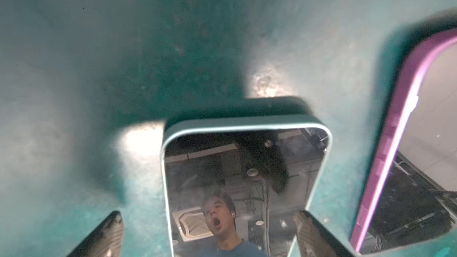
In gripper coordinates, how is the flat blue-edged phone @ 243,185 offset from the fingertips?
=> Right by 1.8cm; up by 1.1cm; forward by 1.2cm
